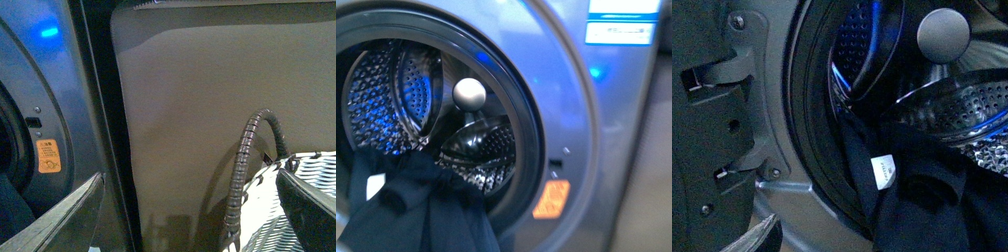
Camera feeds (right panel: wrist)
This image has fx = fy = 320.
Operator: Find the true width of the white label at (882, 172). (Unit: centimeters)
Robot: 2.6 cm
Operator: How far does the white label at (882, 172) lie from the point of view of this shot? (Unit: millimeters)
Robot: 356 mm
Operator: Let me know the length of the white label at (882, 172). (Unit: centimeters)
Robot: 3.7 cm
